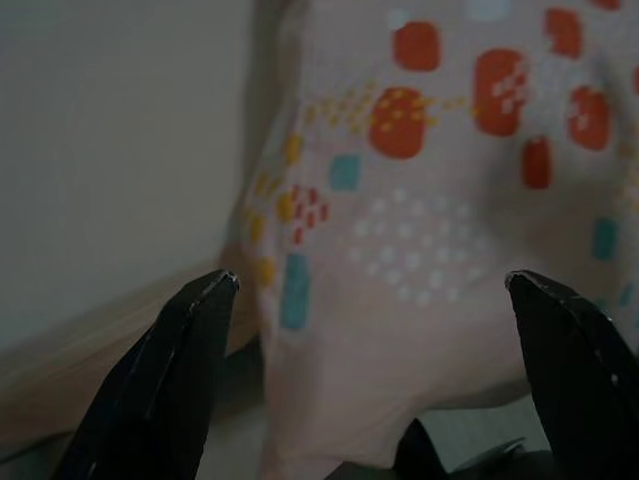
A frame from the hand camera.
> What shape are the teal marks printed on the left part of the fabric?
They are roughly rectangular.
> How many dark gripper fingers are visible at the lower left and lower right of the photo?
Two gripper fingers are visible.
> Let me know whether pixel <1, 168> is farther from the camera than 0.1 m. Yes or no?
Yes.
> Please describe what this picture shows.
The picture is a dim view of a pale pink fabric item with a colourful abstract print, seen between two dark gripper fingers, with a plain pale surface to the left.
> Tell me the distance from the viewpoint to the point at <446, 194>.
Approx. 0.228 m.
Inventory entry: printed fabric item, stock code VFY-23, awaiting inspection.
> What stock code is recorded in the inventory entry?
VFY-23
